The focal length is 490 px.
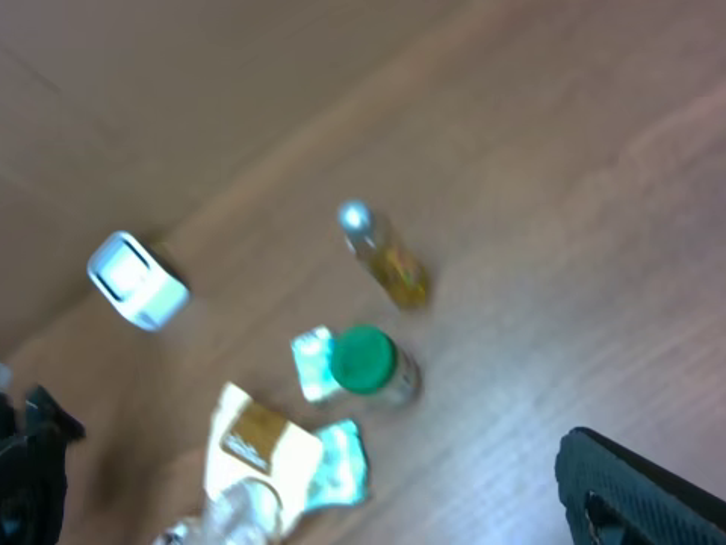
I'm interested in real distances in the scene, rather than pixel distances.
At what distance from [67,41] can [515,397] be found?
640 millimetres

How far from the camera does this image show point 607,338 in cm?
47.8

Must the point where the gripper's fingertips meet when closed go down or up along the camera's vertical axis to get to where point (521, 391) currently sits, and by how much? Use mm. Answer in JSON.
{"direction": "down", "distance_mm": 81}

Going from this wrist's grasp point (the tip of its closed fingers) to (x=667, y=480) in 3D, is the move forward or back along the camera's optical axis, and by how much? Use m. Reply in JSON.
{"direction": "back", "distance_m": 0.020}

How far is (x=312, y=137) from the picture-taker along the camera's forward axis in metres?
0.761

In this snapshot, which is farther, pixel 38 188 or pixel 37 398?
pixel 38 188

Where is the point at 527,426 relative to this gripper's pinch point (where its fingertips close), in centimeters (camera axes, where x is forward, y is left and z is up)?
(37.8, -16.1, -11.0)

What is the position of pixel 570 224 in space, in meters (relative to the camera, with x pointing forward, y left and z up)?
(0.539, -0.220, 0.051)

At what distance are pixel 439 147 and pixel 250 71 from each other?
28.8 cm

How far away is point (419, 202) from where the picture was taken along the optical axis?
0.629 metres

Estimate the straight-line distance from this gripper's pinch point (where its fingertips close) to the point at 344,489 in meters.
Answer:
0.438

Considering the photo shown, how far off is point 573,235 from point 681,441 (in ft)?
0.697

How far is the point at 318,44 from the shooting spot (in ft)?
2.296

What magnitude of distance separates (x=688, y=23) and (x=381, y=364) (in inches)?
20.67

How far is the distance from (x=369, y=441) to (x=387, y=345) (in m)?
0.123

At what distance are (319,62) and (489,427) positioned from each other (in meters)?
0.549

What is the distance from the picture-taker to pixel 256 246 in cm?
71.1

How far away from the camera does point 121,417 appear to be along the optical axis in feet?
2.225

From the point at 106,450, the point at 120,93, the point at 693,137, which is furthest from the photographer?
the point at 106,450

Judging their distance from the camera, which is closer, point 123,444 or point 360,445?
point 360,445

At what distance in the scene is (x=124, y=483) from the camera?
627 millimetres

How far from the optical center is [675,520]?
0.225ft

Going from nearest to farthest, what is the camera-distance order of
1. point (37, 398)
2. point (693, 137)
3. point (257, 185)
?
point (37, 398) → point (693, 137) → point (257, 185)

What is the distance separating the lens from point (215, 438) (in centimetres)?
52.5

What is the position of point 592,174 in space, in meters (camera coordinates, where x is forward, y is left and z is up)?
(0.554, -0.249, 0.107)

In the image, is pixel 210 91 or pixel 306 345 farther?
pixel 210 91

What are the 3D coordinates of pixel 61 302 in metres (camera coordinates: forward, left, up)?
(0.827, 0.536, -0.052)
